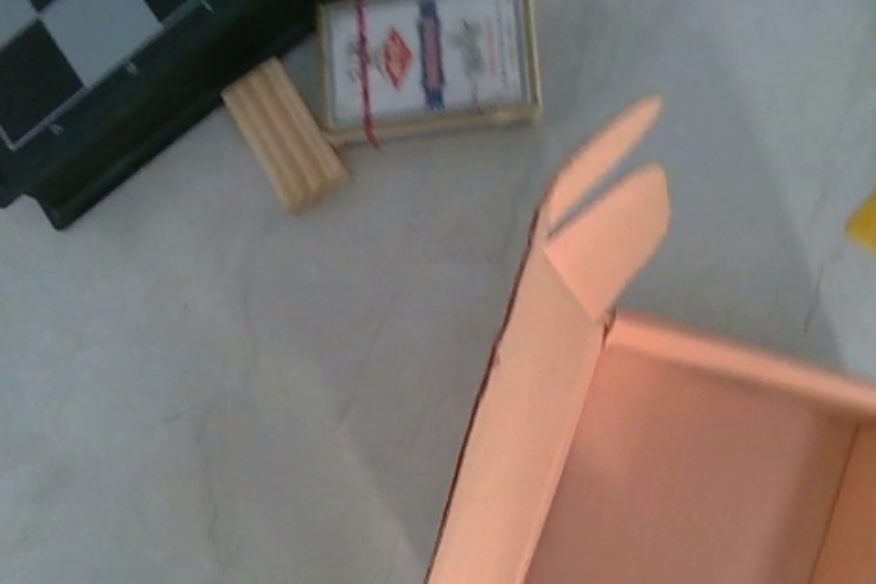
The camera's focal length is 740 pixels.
the wooden block at (x=272, y=115) est. width - 2.8 centimeters
the paper box at (x=645, y=458) z-depth - 29.0 centimeters
the wooden block at (x=272, y=115) maximum length - 6.2 centimeters
the wooden block at (x=272, y=115) distance from the chessboard at (x=70, y=34) - 8.7 centimeters
